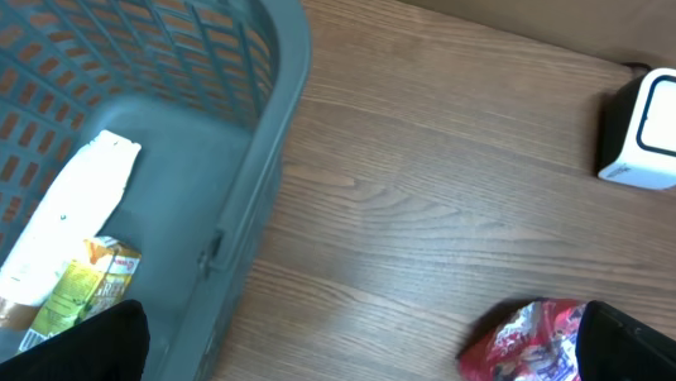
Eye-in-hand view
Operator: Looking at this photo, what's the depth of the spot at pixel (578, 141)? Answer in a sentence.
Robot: From where the picture was taken, the spot at pixel (578, 141) is about 0.511m away.
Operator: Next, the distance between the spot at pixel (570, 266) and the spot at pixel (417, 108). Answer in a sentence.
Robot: The straight-line distance between the spot at pixel (570, 266) and the spot at pixel (417, 108) is 0.267m.
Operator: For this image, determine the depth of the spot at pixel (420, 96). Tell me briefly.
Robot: The scene depth at the spot at pixel (420, 96) is 0.521m.
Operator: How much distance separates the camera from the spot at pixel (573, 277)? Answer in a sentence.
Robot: The camera is separated from the spot at pixel (573, 277) by 0.479m.
